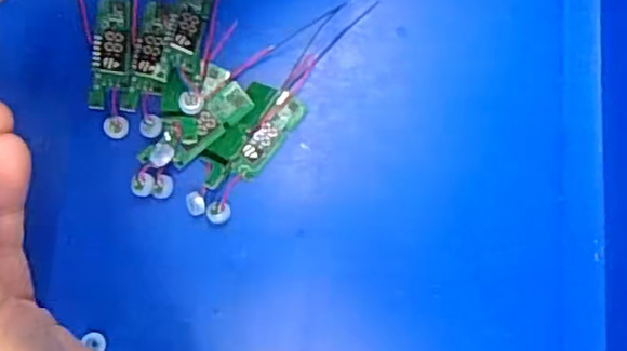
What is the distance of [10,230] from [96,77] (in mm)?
75

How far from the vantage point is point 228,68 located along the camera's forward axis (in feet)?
0.820

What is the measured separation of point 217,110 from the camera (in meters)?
0.239

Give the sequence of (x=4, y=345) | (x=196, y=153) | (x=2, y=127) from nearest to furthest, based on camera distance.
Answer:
(x=4, y=345)
(x=2, y=127)
(x=196, y=153)

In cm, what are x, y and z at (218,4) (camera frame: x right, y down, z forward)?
(-3.5, -6.4, 25.5)

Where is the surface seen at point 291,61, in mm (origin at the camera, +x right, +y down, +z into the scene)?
(-8, -42, 251)

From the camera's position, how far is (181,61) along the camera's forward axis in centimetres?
23.7

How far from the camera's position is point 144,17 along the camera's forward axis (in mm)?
250

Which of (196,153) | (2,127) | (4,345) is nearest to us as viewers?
(4,345)

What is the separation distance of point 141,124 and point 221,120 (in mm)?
28

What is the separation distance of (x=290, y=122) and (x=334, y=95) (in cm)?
1.9

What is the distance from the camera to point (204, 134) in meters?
0.237

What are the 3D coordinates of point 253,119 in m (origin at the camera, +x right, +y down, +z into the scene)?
(-0.021, -0.020, 0.240)

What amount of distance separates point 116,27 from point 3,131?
0.083m

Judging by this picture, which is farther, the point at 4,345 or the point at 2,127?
the point at 2,127

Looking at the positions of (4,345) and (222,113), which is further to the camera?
(222,113)

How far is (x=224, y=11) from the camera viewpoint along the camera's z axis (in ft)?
0.837

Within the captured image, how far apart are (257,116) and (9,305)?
0.115 m

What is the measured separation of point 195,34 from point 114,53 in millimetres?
30

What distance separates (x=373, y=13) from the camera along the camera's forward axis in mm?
256

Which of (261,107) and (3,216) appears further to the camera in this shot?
(261,107)

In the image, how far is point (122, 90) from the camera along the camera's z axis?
243 mm

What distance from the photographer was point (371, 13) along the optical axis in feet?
0.841
